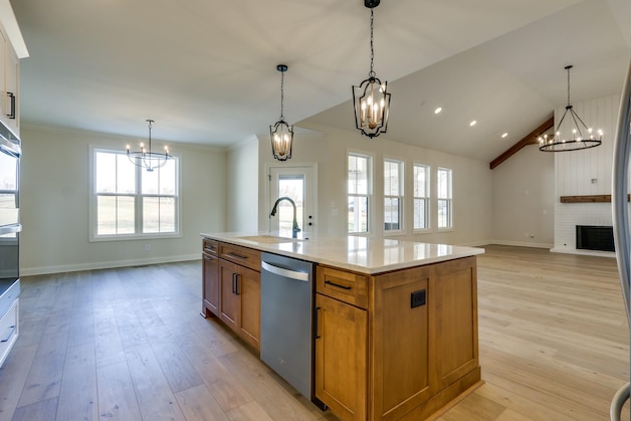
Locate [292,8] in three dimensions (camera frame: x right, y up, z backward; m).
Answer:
(-0.17, 1.49, -2.24)

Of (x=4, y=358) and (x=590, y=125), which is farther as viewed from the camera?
(x=590, y=125)

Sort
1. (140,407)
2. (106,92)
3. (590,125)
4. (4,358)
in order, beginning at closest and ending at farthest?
1. (140,407)
2. (4,358)
3. (106,92)
4. (590,125)

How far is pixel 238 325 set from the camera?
2506mm

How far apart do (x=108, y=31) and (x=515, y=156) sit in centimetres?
1044

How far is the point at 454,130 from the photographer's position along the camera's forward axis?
7.16m

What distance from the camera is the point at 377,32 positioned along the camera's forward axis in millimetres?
2528

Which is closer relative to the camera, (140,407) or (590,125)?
(140,407)

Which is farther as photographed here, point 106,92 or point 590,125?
point 590,125

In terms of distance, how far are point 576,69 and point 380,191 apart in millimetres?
4176

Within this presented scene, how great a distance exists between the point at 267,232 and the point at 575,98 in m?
8.28

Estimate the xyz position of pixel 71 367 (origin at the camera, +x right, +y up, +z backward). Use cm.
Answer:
(-176, -113, -218)

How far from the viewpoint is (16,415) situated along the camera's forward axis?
1670 mm

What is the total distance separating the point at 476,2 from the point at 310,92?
6.65 feet

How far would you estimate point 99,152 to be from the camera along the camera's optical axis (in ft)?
18.6

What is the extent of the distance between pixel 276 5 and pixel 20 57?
90.1 inches

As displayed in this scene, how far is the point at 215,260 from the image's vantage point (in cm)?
292

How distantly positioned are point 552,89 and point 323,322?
7959 mm

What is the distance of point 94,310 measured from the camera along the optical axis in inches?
133

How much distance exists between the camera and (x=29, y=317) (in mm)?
3139

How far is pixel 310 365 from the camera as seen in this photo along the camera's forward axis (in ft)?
5.61

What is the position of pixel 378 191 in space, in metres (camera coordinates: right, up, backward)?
(1.35, 0.41, -6.58)

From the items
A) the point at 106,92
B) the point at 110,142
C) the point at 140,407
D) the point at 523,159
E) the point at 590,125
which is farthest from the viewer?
the point at 523,159
